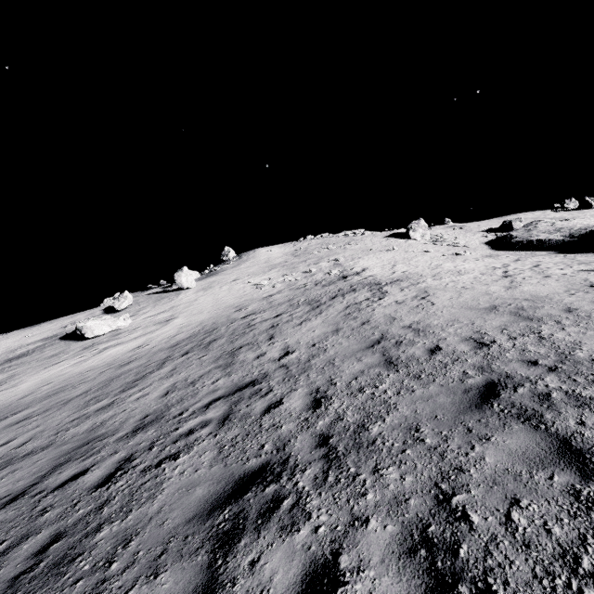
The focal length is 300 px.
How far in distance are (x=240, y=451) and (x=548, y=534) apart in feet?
13.8

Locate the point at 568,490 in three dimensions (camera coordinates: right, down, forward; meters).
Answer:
(2.57, 1.83, 2.81)

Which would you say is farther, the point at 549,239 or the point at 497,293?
the point at 549,239

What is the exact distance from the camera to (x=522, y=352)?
19.9 ft

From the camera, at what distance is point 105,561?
3.52m

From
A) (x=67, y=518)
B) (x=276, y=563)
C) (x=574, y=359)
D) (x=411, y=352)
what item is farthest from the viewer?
(x=411, y=352)

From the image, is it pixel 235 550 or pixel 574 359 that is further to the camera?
pixel 574 359

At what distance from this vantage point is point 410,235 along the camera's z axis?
44.7m

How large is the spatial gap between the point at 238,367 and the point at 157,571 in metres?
6.96

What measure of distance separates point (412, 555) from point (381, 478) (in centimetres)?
103

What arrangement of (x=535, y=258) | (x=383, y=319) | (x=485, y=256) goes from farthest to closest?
(x=485, y=256) > (x=535, y=258) > (x=383, y=319)

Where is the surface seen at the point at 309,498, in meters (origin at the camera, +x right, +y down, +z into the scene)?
(0.15, 2.47, 3.63)

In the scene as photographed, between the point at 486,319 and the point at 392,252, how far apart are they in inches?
1184

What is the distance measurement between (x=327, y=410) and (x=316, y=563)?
3075 millimetres

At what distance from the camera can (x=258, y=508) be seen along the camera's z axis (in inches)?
146

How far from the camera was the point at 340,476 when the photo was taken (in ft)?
12.7

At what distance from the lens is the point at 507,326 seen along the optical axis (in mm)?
7758

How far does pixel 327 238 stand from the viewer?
187ft

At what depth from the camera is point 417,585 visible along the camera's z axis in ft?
7.75

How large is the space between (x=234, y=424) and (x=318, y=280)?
2201cm

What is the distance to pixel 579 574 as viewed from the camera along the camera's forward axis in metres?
2.15

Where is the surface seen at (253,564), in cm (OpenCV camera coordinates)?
(-43, 266, 295)

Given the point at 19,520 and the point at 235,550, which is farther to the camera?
the point at 19,520
